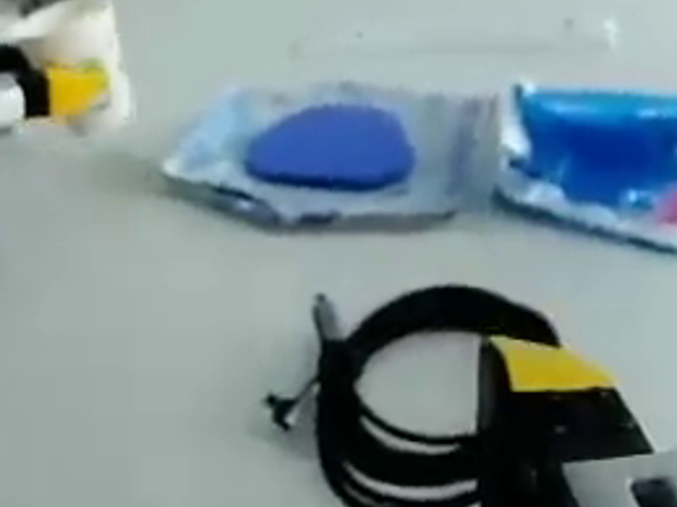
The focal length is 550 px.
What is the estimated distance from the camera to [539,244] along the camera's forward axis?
282 mm

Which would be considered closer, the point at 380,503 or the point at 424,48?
the point at 380,503

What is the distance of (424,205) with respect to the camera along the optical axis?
0.997ft

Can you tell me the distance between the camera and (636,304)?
0.801 feet

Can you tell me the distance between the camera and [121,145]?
419 millimetres

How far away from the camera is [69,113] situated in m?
0.32

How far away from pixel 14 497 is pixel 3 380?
0.256 ft

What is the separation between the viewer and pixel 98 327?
288 millimetres

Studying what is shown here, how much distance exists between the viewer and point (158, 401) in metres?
0.25

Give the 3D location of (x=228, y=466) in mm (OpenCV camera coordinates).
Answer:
(-41, 94, 227)

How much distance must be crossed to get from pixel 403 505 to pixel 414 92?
0.27 metres

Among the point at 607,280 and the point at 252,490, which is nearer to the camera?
the point at 252,490

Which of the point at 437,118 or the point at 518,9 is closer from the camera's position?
the point at 437,118

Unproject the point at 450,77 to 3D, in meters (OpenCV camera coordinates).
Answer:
(0.090, -0.128, 0.404)

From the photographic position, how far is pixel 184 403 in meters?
0.25

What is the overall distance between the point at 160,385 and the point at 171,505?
6.6 centimetres

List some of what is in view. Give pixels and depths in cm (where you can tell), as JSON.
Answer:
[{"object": "black cable", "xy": [411, 408]}, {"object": "white tabletop", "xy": [124, 356], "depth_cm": 27.4}, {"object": "blue packet", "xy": [615, 160], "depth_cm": 28.3}, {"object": "paper cup", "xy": [79, 48], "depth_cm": 29.7}]

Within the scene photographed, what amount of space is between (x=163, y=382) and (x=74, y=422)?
5.0 cm
